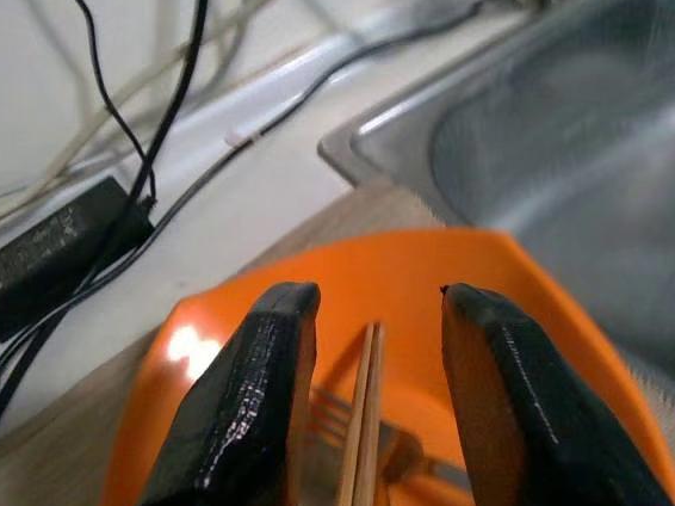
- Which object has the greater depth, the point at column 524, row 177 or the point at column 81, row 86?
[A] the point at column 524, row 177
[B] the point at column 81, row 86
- [A] the point at column 524, row 177
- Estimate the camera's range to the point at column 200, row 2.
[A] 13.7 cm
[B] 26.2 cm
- [B] 26.2 cm
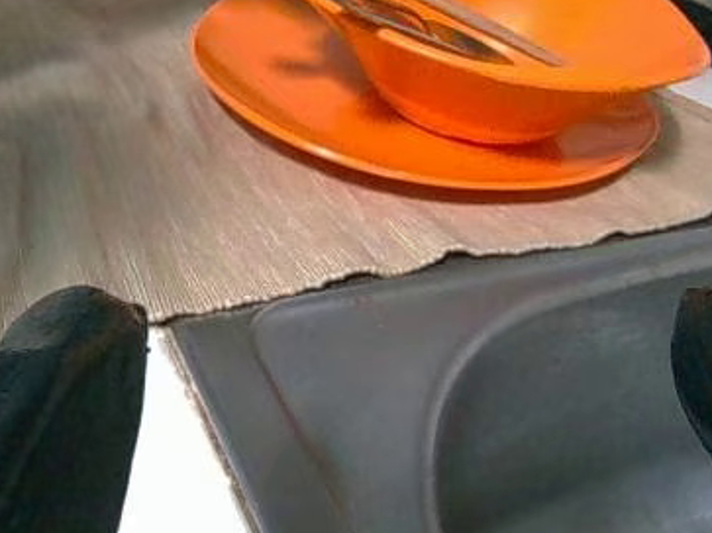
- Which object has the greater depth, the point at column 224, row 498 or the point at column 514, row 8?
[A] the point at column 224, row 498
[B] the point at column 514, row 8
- [B] the point at column 514, row 8
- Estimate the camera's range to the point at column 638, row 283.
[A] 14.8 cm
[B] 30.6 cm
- [B] 30.6 cm
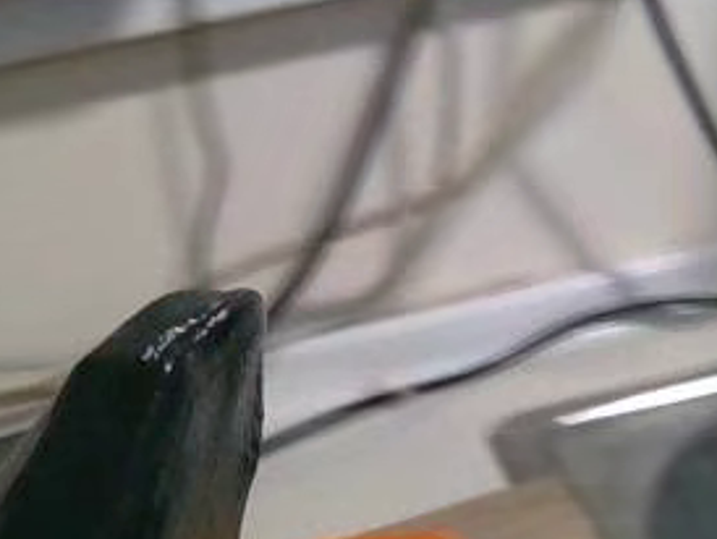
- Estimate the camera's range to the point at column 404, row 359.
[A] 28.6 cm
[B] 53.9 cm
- [B] 53.9 cm
